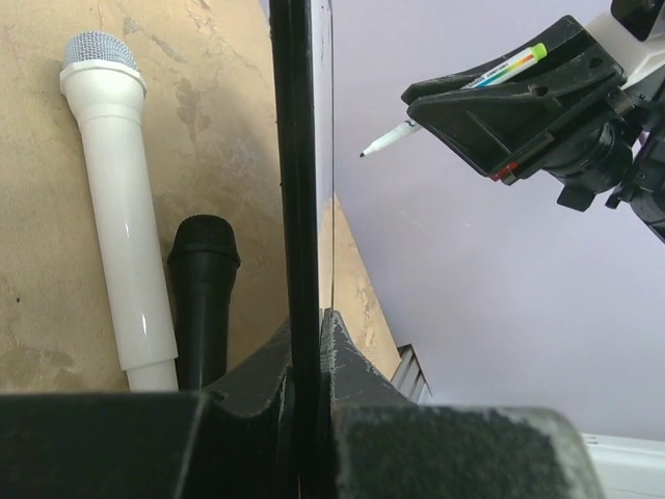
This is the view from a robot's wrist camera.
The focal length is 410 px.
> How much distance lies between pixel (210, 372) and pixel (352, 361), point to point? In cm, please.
Approx. 18.3 centimeters.
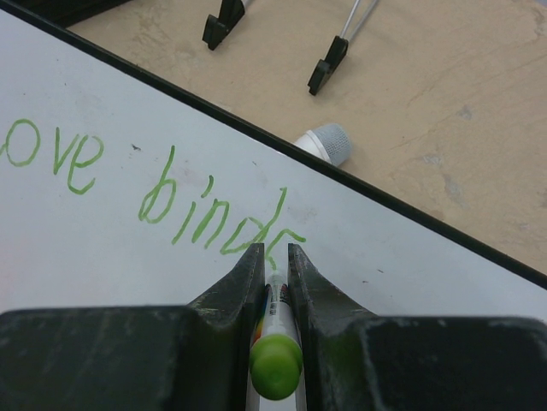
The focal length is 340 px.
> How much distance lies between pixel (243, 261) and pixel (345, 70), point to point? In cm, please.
Approx. 34.7 centimeters.
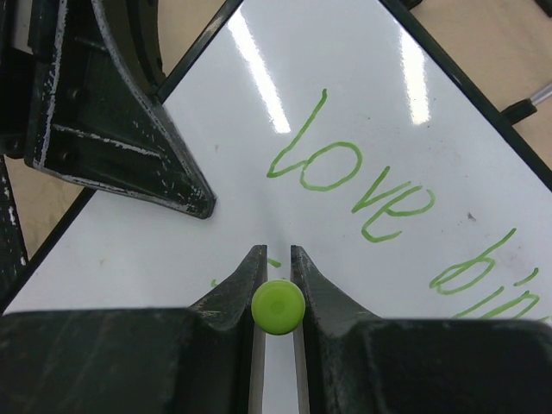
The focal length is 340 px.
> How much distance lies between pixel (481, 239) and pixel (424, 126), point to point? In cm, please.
Approx. 6.6 centimeters.
